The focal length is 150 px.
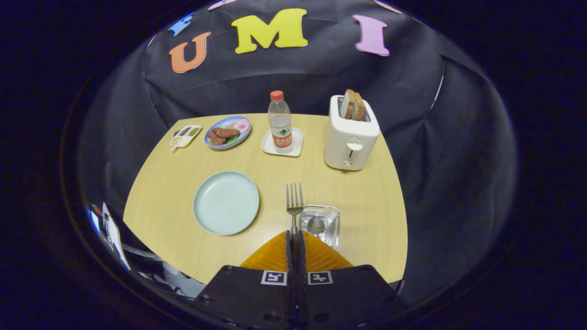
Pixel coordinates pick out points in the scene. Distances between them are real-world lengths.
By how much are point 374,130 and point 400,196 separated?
0.247 m

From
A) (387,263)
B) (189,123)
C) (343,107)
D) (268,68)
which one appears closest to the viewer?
(387,263)

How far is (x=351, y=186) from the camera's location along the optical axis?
0.397 m

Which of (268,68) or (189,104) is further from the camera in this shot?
(189,104)

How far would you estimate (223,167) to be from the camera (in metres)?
0.452

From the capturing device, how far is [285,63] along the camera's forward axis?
488mm

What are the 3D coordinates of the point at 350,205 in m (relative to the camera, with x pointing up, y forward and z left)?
(-0.111, 0.360, -0.137)

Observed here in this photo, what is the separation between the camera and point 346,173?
42.3 cm

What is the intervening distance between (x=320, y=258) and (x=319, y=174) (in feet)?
1.150

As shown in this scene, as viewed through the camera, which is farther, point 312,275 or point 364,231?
point 364,231

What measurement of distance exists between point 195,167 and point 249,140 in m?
0.241

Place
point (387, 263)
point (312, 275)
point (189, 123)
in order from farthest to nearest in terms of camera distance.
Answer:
point (189, 123) > point (387, 263) > point (312, 275)

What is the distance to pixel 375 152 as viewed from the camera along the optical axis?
46.7cm

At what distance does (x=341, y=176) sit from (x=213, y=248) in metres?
0.428

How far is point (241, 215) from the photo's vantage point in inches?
13.47

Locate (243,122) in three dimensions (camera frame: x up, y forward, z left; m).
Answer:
(0.222, 0.568, 0.228)

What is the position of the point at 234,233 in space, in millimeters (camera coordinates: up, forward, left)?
(-183, 303, 154)

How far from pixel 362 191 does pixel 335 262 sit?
342 mm

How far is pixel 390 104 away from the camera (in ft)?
1.834

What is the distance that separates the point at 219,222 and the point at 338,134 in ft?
1.281

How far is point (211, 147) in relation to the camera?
478 mm

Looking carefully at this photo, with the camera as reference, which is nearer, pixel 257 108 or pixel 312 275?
pixel 312 275

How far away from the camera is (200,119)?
66.9 cm
